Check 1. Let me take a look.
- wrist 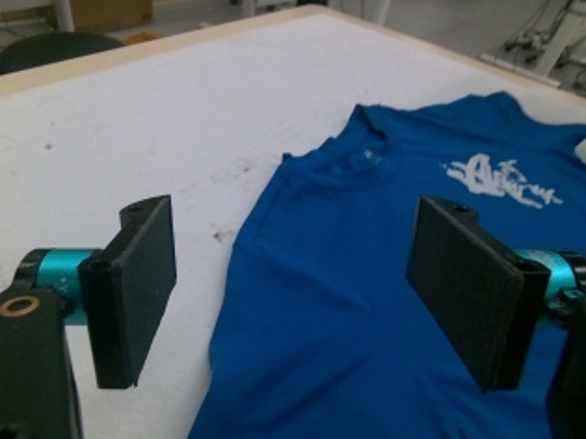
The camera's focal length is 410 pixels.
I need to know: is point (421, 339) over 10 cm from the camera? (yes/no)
yes

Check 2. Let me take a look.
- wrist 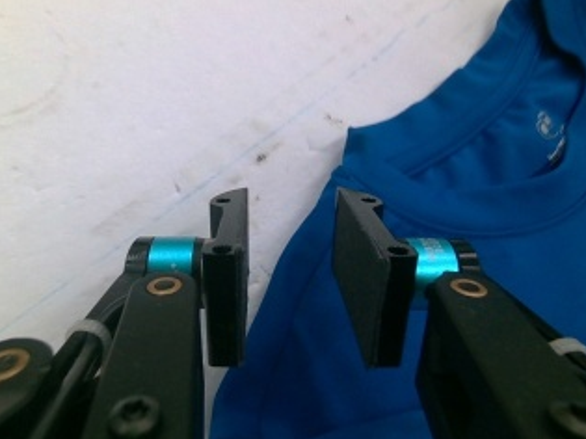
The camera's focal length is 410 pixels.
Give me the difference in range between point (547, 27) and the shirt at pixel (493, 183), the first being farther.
3.0 cm

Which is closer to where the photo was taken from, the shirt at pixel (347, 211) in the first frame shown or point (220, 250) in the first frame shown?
point (220, 250) in the first frame shown

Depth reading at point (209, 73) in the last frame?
15.2 cm

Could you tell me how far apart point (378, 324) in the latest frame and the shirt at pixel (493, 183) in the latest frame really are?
9.2 cm

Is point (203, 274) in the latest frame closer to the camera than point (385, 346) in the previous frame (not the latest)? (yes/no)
yes

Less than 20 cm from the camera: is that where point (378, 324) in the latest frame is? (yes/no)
yes

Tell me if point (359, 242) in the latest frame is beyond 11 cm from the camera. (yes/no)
no

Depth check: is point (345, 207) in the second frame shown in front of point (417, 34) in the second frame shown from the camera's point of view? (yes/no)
yes

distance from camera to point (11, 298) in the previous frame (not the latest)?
6.5 cm

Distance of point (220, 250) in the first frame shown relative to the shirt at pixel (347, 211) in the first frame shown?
9.8 cm

